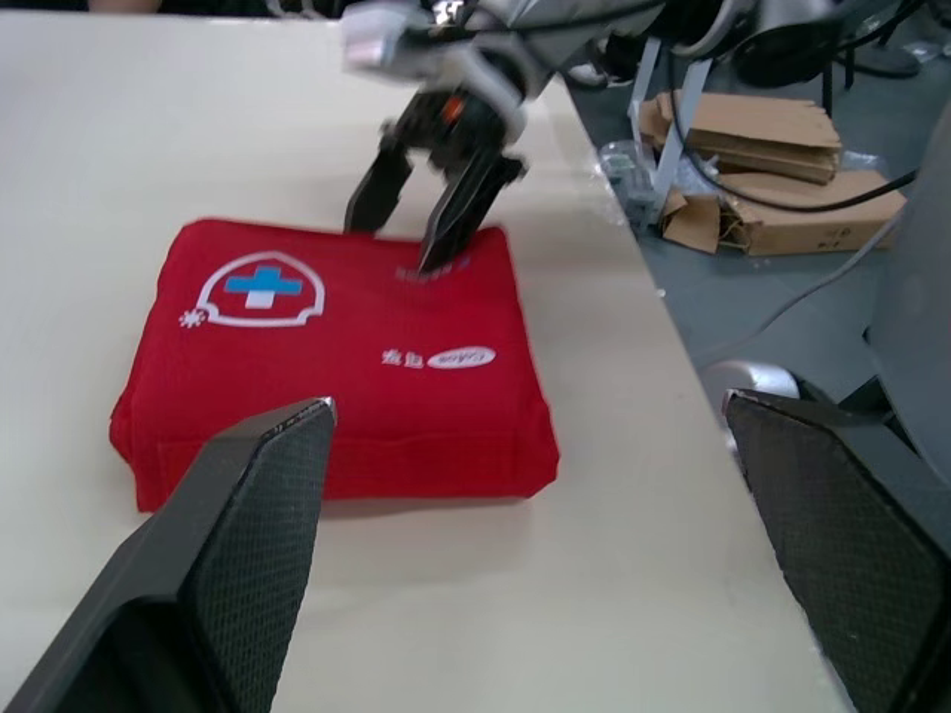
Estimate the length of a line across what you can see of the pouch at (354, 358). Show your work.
Real size ≈ 16.8 cm
Edge pixels: (131, 367), (531, 351)
Apparent size = √((531 − 131)² + (367 − 351)²) = 400 px
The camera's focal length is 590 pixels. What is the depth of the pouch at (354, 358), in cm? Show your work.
Distance from the camera = focal length × real size / apparent size = 590 × 16.8 / 400 = 24.8 cm
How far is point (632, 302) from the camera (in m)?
0.36
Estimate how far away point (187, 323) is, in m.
0.25
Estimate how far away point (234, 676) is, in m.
0.06
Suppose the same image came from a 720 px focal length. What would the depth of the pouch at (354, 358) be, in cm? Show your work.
Distance from the camera = focal length × real size / apparent size = 720 × 16.8 / 400 = 30.2 cm
